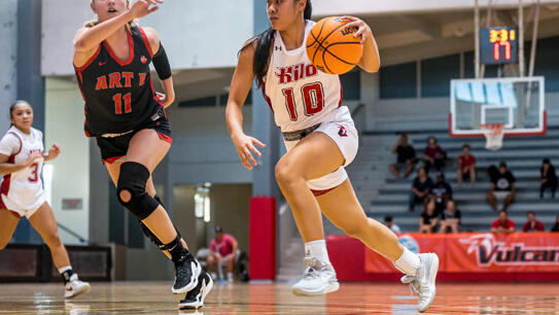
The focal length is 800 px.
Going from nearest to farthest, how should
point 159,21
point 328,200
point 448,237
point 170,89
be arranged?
point 328,200
point 170,89
point 448,237
point 159,21

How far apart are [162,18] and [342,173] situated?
14316mm

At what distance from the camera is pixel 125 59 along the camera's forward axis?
459 centimetres

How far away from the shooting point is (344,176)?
4299mm

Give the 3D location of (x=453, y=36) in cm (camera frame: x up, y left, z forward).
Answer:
(329, -474, 2164)

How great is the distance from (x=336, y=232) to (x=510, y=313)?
610 inches

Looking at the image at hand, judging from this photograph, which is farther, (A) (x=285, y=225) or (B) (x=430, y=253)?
(A) (x=285, y=225)

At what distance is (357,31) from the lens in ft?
13.2

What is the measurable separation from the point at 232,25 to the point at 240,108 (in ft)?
43.8

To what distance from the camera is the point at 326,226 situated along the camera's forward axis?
64.6 ft

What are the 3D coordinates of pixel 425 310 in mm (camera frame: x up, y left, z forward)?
(-830, -794, 4340)

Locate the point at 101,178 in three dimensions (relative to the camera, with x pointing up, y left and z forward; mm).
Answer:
(-548, 4634, 20858)

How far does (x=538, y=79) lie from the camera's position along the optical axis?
45.4 ft

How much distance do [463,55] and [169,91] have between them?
18.6 metres

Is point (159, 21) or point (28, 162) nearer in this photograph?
point (28, 162)

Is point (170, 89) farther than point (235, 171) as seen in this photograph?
No

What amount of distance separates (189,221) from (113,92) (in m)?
21.9

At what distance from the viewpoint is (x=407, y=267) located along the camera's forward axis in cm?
445

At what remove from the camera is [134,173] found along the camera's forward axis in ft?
14.0

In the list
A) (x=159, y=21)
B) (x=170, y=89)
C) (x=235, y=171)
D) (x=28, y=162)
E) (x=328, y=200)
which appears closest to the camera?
(x=328, y=200)

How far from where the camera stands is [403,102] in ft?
75.8

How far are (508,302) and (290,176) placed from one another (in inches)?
111

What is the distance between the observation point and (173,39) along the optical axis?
1782 centimetres
